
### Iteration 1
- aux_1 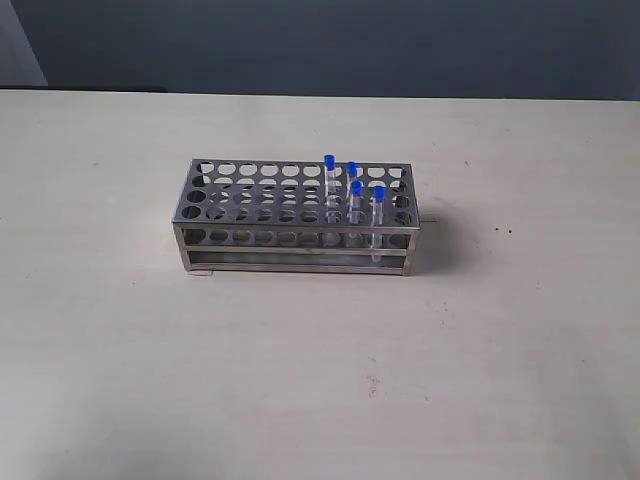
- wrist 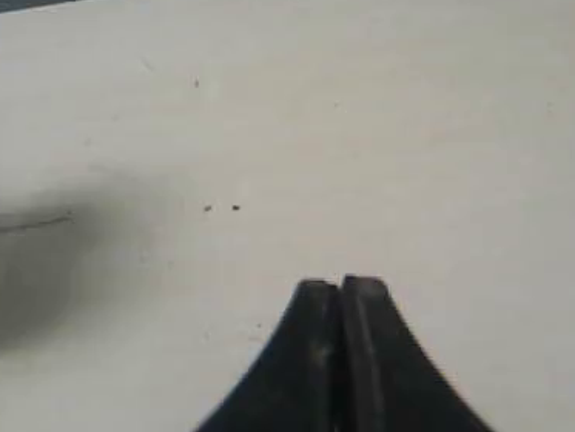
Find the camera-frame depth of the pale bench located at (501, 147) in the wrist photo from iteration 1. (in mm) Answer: 412

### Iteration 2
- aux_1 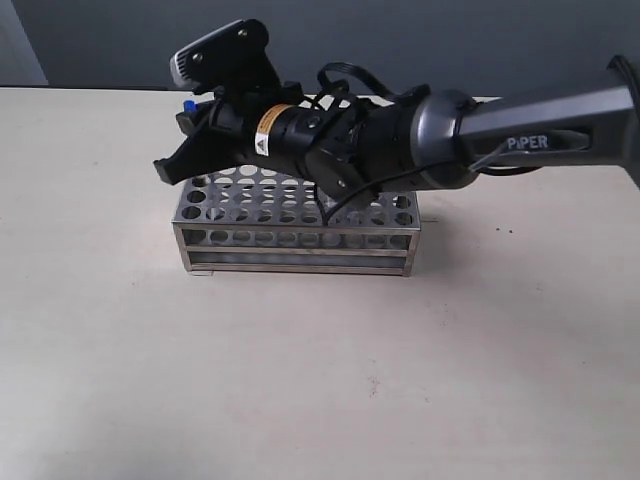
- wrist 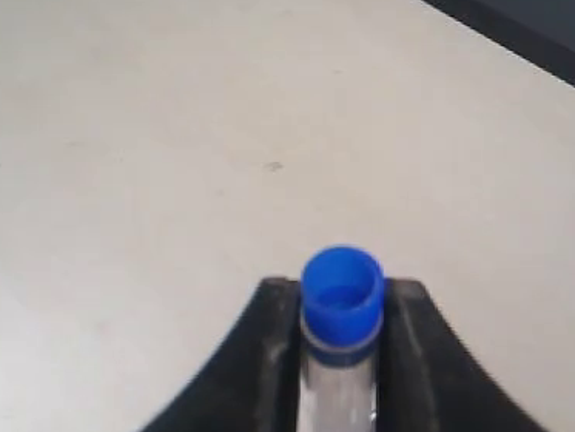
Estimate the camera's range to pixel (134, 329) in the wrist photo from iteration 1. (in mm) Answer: 365

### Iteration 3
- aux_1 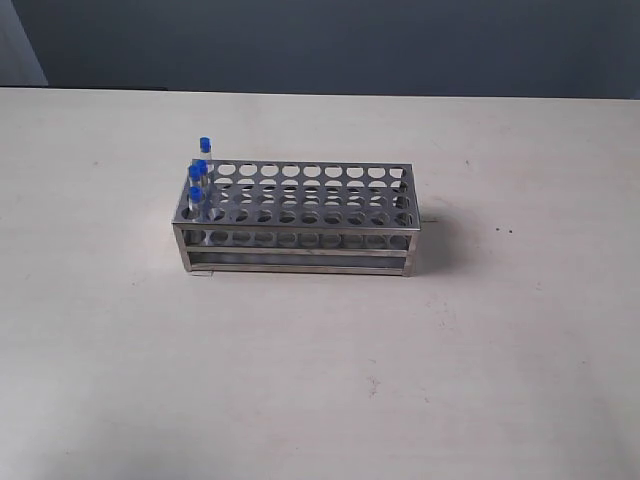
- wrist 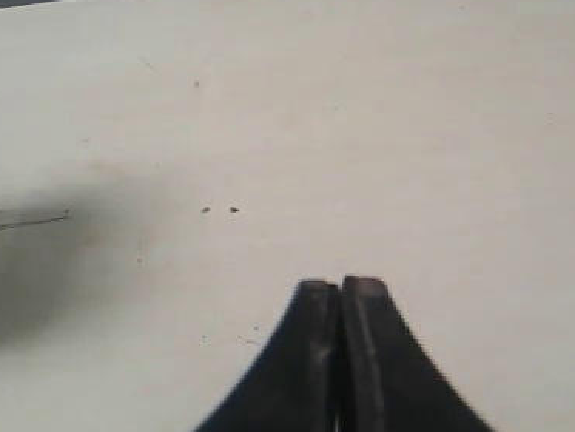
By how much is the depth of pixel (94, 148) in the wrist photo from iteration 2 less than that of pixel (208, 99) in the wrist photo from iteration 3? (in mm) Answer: 84
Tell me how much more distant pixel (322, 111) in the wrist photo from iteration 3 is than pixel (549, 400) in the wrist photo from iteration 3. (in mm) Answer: 173
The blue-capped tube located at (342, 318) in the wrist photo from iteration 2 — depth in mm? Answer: 107
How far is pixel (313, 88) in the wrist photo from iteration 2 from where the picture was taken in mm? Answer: 458
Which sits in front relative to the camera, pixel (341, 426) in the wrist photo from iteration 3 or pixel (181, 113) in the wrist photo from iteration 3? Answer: pixel (341, 426) in the wrist photo from iteration 3
